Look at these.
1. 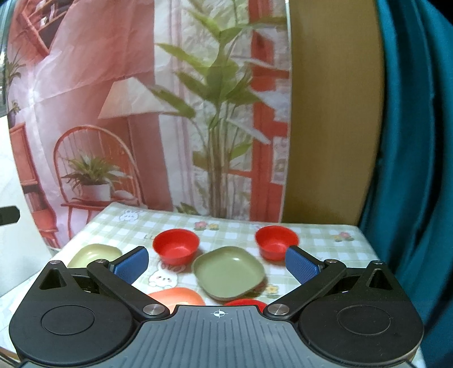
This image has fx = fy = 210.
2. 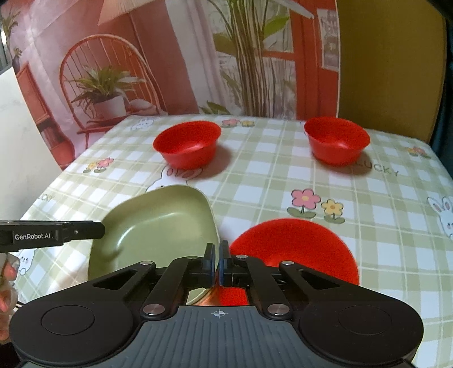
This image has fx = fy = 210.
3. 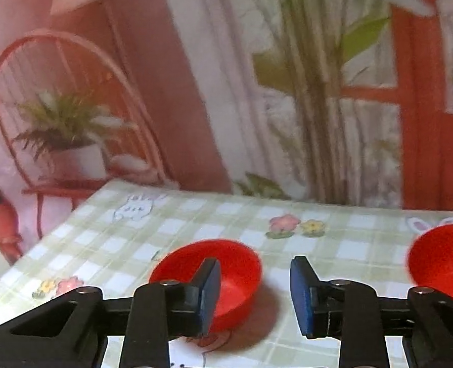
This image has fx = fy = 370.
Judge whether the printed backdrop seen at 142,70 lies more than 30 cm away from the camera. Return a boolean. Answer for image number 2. True
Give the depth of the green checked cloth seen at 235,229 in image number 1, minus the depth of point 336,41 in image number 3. 22.1 cm
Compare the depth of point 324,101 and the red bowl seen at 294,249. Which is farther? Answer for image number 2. Point 324,101
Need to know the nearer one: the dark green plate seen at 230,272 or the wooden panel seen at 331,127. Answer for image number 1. The dark green plate
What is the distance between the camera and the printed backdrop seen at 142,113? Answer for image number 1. 59.5 cm
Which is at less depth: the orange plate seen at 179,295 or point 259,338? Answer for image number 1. Point 259,338
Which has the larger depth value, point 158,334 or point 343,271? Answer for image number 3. Point 343,271
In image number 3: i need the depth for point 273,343 33.8 cm
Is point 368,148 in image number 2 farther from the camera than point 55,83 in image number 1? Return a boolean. False
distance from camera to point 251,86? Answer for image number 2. 48.4 cm
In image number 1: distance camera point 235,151 62.9 cm
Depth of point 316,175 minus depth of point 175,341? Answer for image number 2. 25.9 cm
